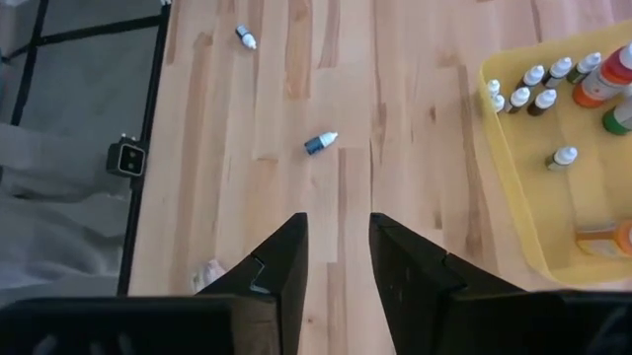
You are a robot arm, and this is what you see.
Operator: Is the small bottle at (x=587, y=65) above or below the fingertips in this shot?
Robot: Above
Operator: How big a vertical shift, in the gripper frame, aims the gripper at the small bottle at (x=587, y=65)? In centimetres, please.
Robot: 4.5 cm up
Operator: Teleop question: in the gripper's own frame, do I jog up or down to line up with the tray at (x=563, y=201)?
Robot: Down
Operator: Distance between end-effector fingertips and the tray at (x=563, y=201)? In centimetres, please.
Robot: About 38.5 cm
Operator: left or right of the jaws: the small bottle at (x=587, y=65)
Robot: Right
